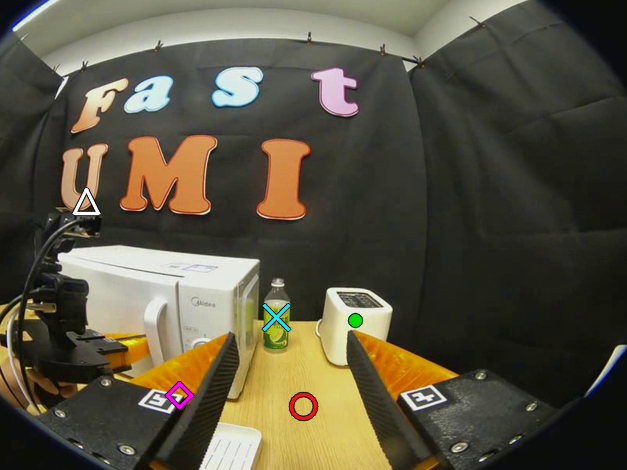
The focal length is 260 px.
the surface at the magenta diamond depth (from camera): 7.0 cm
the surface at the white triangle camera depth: 61.5 cm
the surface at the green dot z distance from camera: 45.0 cm
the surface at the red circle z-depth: 32.1 cm
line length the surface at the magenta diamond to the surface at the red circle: 35.7 cm
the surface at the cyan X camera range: 51.9 cm
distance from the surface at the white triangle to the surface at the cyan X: 83.7 cm
